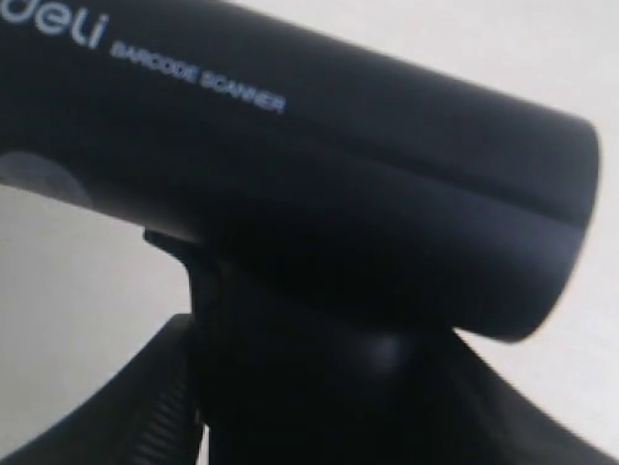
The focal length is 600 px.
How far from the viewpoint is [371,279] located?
92 millimetres

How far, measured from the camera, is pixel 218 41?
8.6cm

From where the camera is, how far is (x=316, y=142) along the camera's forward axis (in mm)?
84

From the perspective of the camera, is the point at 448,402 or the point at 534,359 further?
the point at 534,359

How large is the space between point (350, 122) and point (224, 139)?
1.8cm

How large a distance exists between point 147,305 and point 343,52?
145 millimetres

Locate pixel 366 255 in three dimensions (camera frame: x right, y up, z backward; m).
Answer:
(0.008, -0.003, -0.089)

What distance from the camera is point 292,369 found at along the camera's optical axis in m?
0.097

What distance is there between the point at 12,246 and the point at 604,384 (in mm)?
211

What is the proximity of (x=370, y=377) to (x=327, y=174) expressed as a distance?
0.034m

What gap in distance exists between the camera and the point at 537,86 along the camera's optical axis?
229 millimetres

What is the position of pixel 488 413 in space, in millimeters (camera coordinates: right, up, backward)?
(24, -24, -84)

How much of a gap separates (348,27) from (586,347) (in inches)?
5.68

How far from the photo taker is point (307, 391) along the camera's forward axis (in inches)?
3.82

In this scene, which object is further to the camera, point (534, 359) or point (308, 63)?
point (534, 359)

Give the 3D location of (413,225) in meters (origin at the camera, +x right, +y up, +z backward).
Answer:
(0.015, 0.001, -0.087)

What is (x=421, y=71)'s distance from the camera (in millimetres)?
92

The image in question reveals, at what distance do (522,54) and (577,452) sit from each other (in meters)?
0.187

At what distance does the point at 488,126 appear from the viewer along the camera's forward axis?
0.088 metres

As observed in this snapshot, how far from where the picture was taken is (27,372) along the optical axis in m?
0.206

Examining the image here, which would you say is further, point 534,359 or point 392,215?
point 534,359
